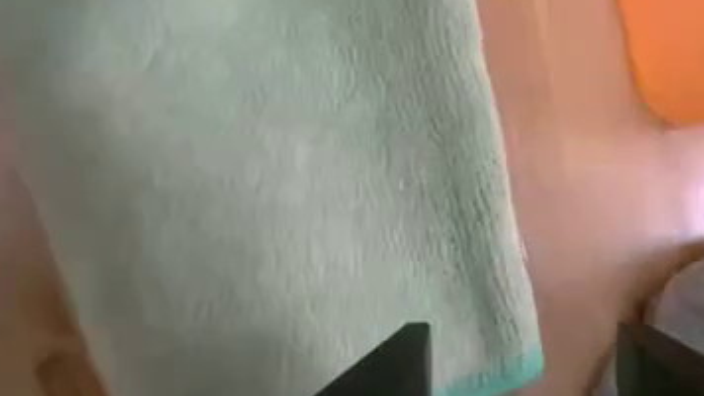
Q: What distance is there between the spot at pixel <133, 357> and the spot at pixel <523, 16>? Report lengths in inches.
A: Looks like 5.5 in.
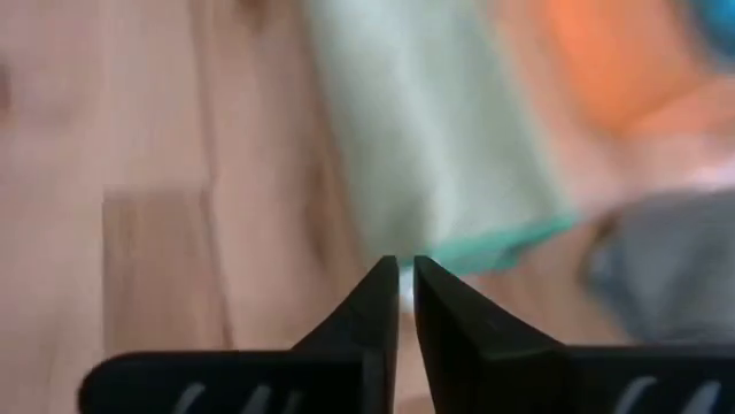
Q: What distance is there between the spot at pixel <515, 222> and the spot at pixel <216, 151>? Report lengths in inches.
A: Looks like 5.8 in.
